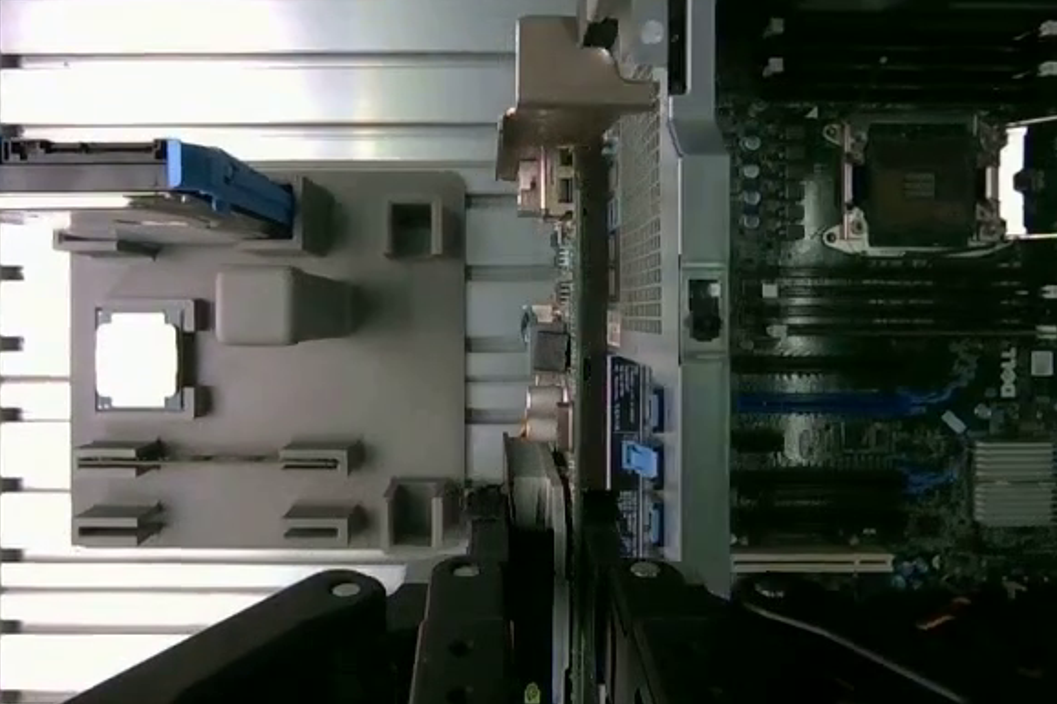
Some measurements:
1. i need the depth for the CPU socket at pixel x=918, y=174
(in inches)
approximately 15.0 inches
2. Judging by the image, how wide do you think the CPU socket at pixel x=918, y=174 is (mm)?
approximately 83 millimeters
